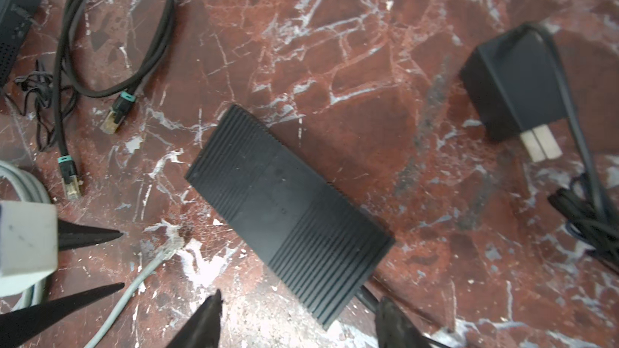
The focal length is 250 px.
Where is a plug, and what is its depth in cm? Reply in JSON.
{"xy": [123, 104], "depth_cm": 24.5}
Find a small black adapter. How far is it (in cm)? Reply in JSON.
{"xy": [507, 73], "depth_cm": 12.8}
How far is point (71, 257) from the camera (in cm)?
26.0
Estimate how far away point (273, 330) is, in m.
0.186
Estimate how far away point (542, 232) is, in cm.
14.4
